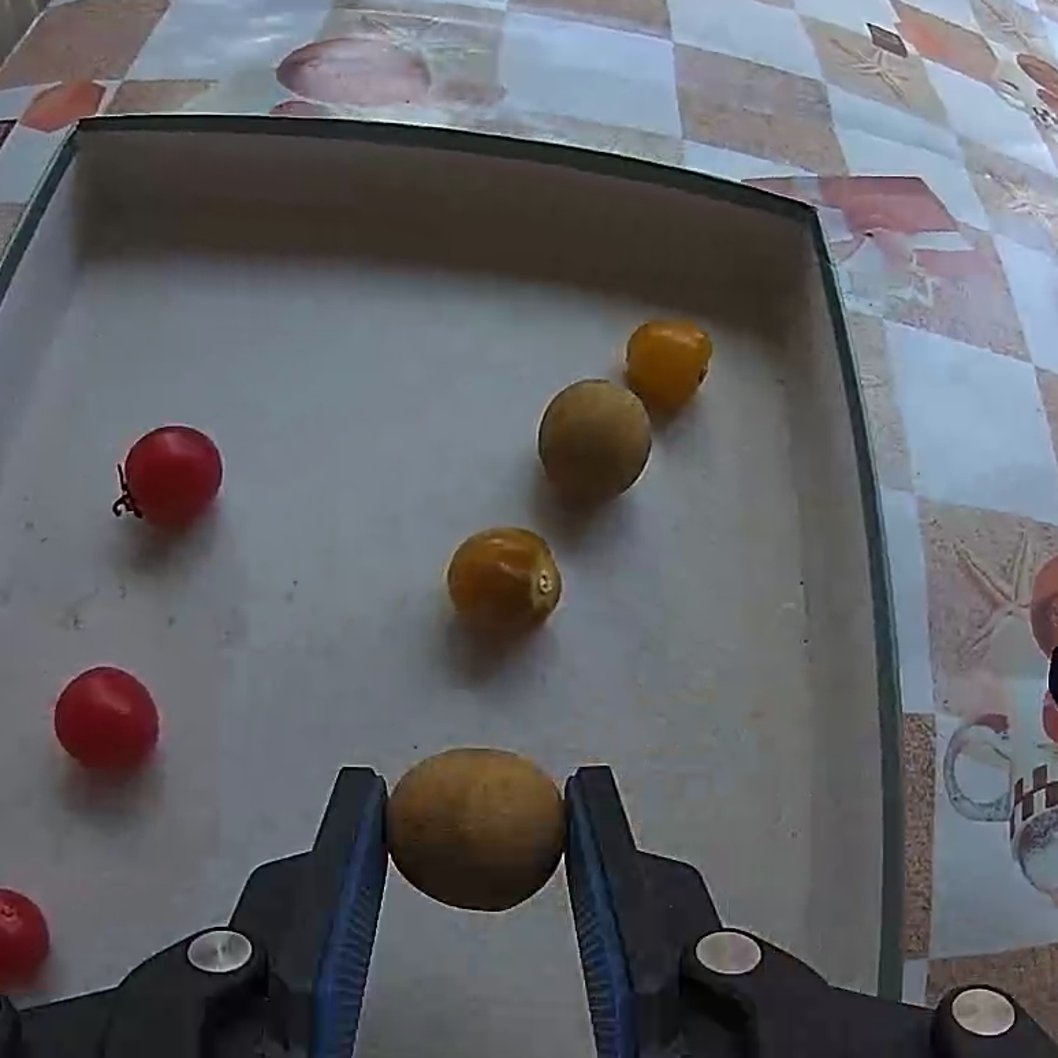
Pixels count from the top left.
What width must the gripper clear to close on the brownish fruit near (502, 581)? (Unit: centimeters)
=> Maybe 2.3 cm.
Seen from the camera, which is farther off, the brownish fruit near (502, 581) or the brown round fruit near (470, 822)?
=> The brownish fruit, by depth.
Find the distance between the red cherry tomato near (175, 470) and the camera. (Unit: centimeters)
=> About 17.2 cm from the camera.
